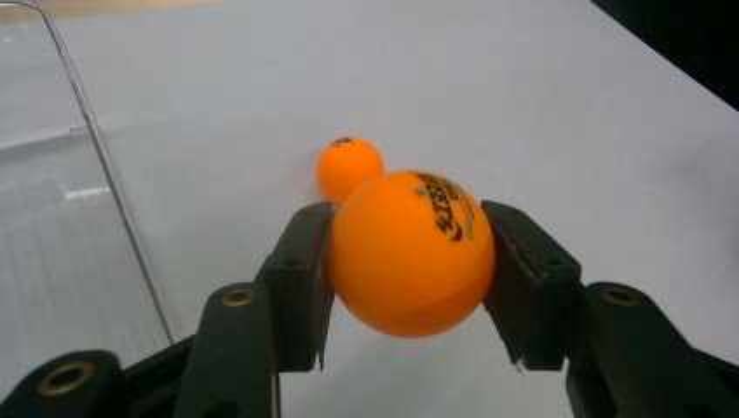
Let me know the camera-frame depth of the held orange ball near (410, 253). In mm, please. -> Roughly 66 mm from the viewpoint.
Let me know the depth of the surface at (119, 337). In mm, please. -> Roughly 169 mm from the viewpoint.
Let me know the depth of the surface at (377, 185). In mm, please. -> Roughly 76 mm from the viewpoint.
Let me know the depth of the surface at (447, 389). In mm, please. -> Roughly 190 mm from the viewpoint.
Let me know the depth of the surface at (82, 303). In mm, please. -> Roughly 172 mm from the viewpoint.
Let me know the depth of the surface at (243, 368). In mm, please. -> Roughly 52 mm from the viewpoint.
